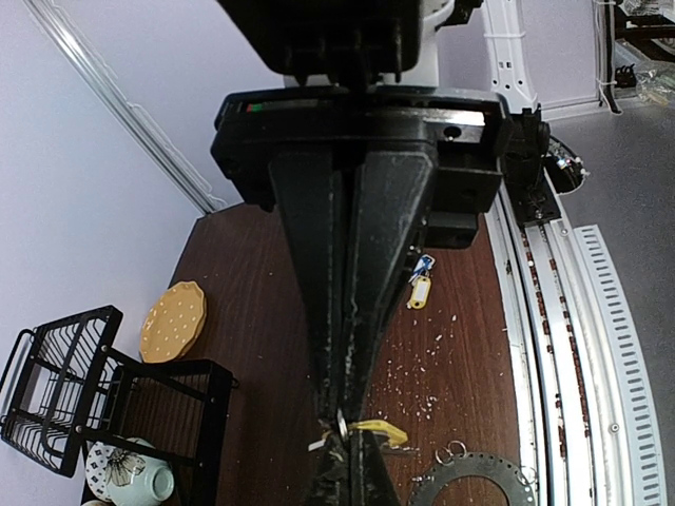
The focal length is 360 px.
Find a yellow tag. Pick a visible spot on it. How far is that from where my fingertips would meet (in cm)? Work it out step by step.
Where the fingertips would meet: pixel (351, 444), depth ≈ 9.3 cm
Yellow tag: pixel (423, 284), depth ≈ 49.3 cm
Forward = object depth − fingertip depth = 49.3 − 9.3 = 40.0 cm
Right of the fingertips ≈ 10.6 cm
Down from the fingertips ≈ -2.3 cm
Distance = √(forward² + right² + down²) = √(40.0² + 10.6² + (-2.3)²) = 41.4 cm
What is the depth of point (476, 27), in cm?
49.7
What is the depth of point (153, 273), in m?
0.74
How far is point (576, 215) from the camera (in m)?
0.45
